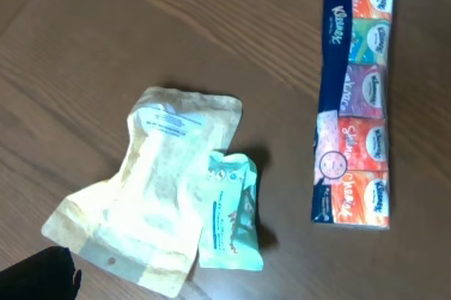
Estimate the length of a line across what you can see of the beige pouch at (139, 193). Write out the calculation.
True size ≈ 21.1 cm
Endpoints: (106, 270), (185, 92)
Size in pixels = √((185 − 106)² + (270 − 92)²) = 195 px
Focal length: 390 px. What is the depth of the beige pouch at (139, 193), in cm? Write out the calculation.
Distance = focal length × true size / size in pixels = 390 × 21.1 / 195 = 42.2 cm
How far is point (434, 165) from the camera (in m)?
0.428
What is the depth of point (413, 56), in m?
0.457
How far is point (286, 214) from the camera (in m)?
0.435
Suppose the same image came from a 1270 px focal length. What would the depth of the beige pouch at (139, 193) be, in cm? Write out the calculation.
Distance = focal length × true size / size in pixels = 1270 × 21.1 / 195 = 137.4 cm
